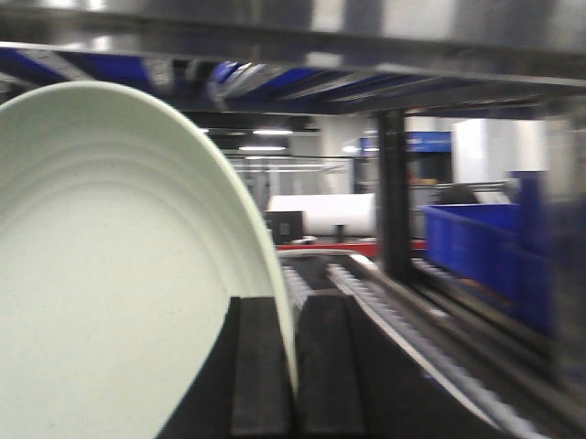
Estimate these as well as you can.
what's the real distance point <220, 369> to point <276, 415>

0.6 inches

depth from camera for point <112, 272>

6.4 inches

I'd like the distance from the camera to point <220, 369>.

3.1 inches

Point <142, 207> — depth?

6.4 inches

I need to know which is nearer the camera, point <276, 415> or point <61, 164>.

Point <276, 415>

How far does point <59, 338> lie from the point of view of this shot?

6.5 inches

Need depth of point <158, 402> from the camera.

6.0 inches

